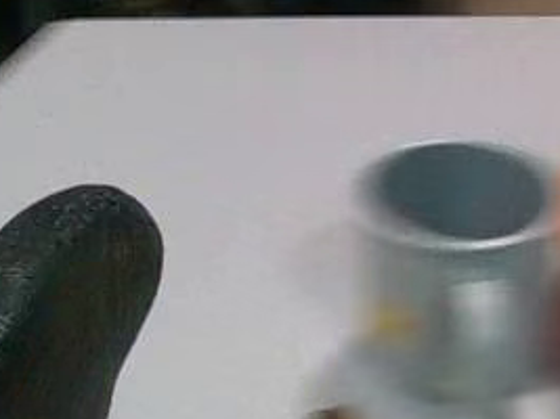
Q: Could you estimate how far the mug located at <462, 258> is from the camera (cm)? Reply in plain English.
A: The camera is separated from the mug located at <462, 258> by 36.7 cm.
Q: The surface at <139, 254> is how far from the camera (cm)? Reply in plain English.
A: Judging by eye, the surface at <139, 254> is 10.2 cm from the camera.
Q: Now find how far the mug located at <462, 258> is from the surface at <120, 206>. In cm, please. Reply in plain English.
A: Going straight from the surface at <120, 206> to the mug located at <462, 258> covers 28.8 cm.
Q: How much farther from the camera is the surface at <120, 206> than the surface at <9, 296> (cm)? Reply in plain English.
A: Compared with the surface at <9, 296>, the surface at <120, 206> is farther from the lens by 2.2 cm.
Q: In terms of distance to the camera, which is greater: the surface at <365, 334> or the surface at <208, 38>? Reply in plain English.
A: Of the surface at <365, 334> and the surface at <208, 38>, the camera is farther from the surface at <208, 38>.
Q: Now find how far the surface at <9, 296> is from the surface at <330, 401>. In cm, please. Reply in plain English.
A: The distance separating the surface at <330, 401> and the surface at <9, 296> is roughly 35.9 cm.
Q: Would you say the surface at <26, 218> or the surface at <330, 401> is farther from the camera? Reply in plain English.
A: When the surface at <26, 218> and the surface at <330, 401> are compared by camera distance, the farther is the surface at <330, 401>.
